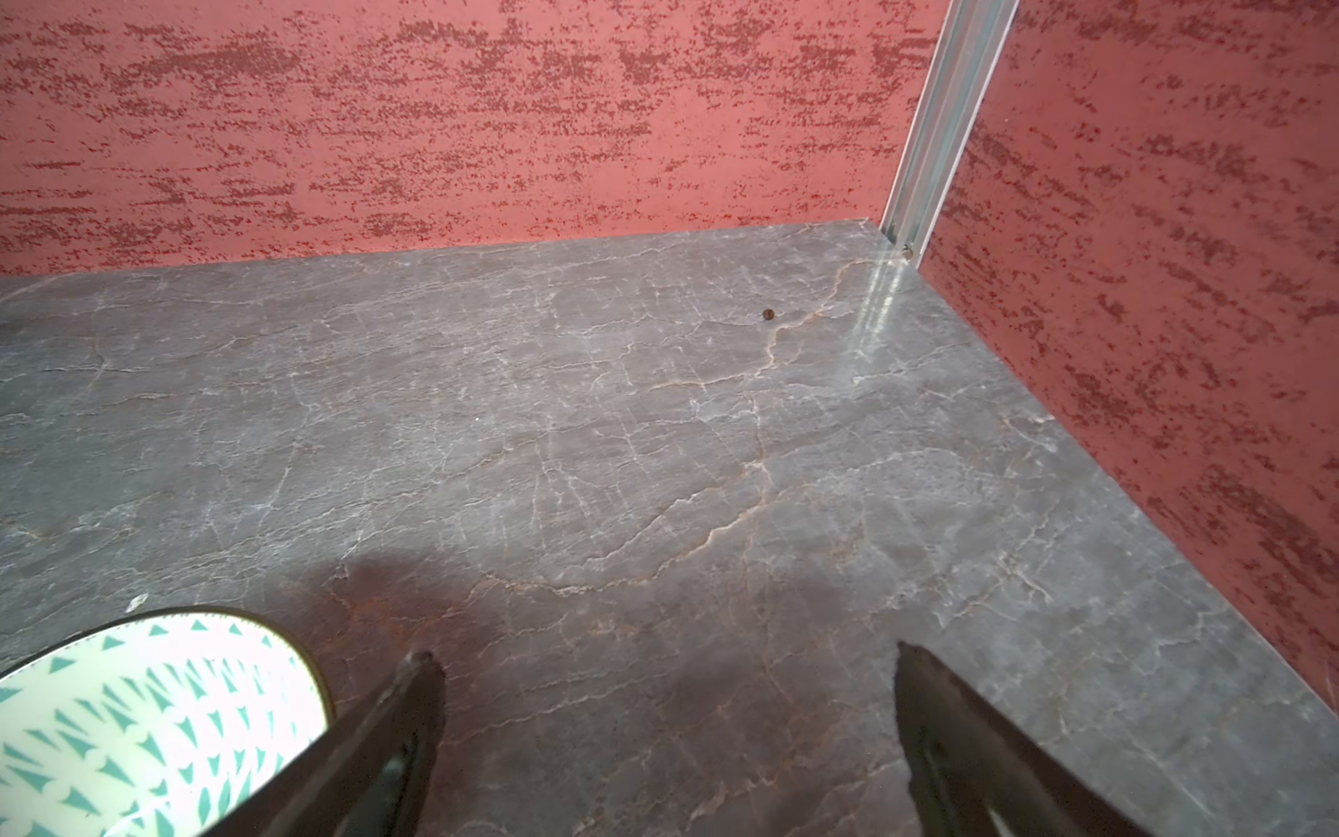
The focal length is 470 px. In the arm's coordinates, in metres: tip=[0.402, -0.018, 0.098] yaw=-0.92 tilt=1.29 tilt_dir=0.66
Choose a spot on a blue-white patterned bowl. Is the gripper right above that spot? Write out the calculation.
Blue-white patterned bowl: at (160, 713)
Going straight down, the gripper lands at: (670, 786)
Offset right in the image ~ -0.149 m
Offset up in the image ~ 0.007 m
Image right, in the arm's axes = (cos(yaw), sin(yaw)) = (cos(-0.92), sin(-0.92)) = (0.606, -0.796)
Image up, in the arm's axes = (-sin(yaw), cos(yaw)) = (0.796, 0.606)
Move = offset right * image right + offset up * image up = -0.149 * (0.606, -0.796) + 0.007 * (0.796, 0.606) = (-0.085, 0.123) m
Target = tip + move = (0.402, -0.018) + (-0.085, 0.123) = (0.317, 0.105) m
Length of the move = sqrt((-0.085)**2 + 0.123**2) = 0.150 m
Lined up (within 0.02 m)? 0.150 >= 0.02, so no
